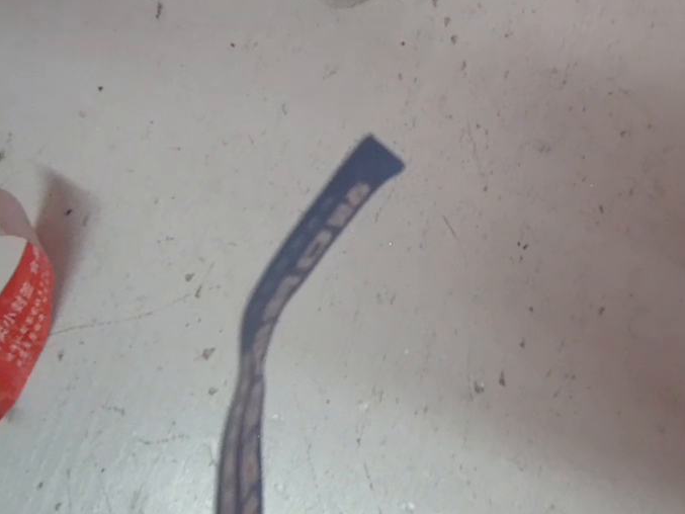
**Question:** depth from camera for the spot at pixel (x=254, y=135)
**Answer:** 19.9 centimeters

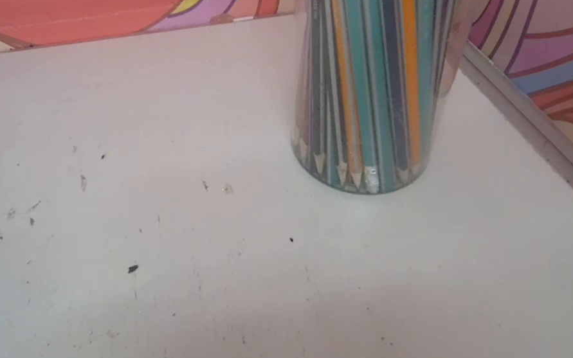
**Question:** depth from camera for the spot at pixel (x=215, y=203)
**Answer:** 25.0 centimeters

